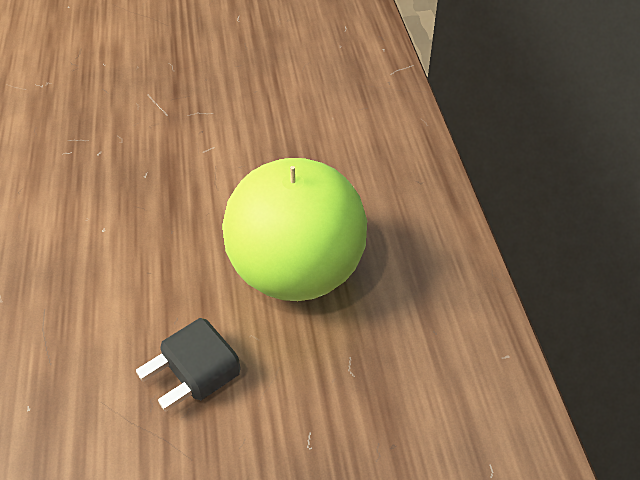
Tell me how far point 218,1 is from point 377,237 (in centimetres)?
29.3

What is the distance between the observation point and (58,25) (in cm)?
61.2

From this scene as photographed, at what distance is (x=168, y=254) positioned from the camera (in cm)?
45.2

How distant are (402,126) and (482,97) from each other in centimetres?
85.4

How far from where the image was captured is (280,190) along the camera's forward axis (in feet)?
1.260

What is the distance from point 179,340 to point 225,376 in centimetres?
3.1

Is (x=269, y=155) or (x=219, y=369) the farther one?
(x=269, y=155)

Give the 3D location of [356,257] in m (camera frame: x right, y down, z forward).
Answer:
(0.020, 0.009, 0.400)

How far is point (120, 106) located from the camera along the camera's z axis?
0.544m

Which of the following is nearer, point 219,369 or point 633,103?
point 219,369

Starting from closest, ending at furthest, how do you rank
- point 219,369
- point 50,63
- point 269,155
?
point 219,369 → point 269,155 → point 50,63

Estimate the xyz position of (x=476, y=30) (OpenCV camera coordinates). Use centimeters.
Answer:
(27.6, -37.0, 131.8)

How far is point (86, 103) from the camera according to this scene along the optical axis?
0.546 meters

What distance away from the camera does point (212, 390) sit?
15.08 inches

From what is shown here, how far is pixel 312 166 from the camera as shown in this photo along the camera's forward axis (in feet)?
1.307

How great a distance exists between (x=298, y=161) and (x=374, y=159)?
0.376ft

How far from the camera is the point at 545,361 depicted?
402 millimetres
